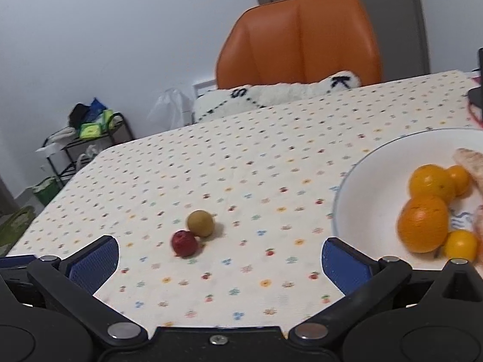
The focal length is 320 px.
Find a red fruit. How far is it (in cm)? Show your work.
Pixel: (184, 243)
Edge pixels: (177, 231), (191, 255)
Size in pixels = √((191 - 177)² + (255 - 231)²) = 28 px
Real size ≈ 2.5 cm
Depth = focal length · real size / size in pixels = 320 · 2.5 / 28 = 28.6 cm
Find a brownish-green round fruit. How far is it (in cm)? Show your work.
Pixel: (200, 223)
Edge pixels: (187, 218), (214, 227)
Size in pixels = √((214 - 187)² + (227 - 218)²) = 28 px
Real size ≈ 2.6 cm
Depth = focal length · real size / size in pixels = 320 · 2.6 / 28 = 29.7 cm
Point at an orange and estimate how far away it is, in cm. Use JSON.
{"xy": [423, 217], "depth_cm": 17.5}
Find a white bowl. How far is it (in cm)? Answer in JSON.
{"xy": [371, 196], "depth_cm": 23.6}
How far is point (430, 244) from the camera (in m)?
0.17
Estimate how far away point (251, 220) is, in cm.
29.8
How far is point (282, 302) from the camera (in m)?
0.21
